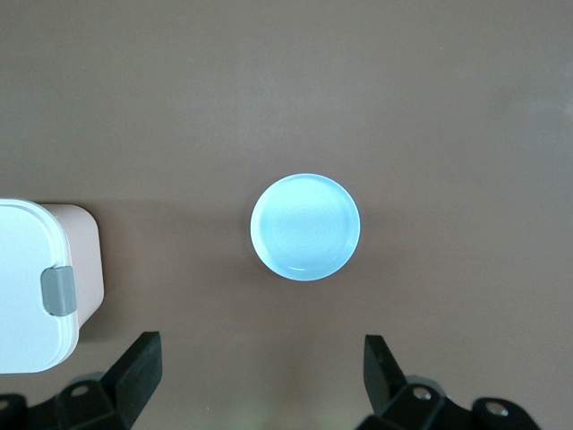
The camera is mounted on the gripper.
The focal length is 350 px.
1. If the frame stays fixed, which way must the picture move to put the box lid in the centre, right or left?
Right.
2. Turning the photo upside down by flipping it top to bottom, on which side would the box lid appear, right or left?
Left.
